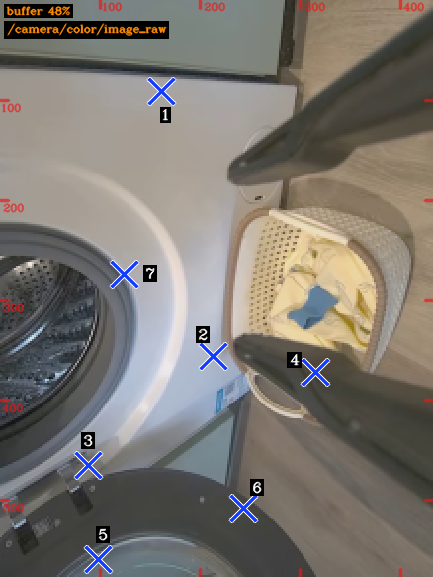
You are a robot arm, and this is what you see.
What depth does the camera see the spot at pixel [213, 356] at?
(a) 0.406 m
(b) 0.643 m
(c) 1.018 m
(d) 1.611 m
b
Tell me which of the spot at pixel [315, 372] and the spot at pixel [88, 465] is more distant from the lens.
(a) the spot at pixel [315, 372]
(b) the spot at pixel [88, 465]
b
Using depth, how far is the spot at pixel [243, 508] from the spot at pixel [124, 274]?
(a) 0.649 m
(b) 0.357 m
b
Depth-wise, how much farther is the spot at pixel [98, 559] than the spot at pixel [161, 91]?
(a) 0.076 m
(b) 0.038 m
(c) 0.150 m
a
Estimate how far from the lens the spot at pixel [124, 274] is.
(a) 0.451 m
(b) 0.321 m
a
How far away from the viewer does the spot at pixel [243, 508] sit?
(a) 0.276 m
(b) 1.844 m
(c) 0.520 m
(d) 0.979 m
c
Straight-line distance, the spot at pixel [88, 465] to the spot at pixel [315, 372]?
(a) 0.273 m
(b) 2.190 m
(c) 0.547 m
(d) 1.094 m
c
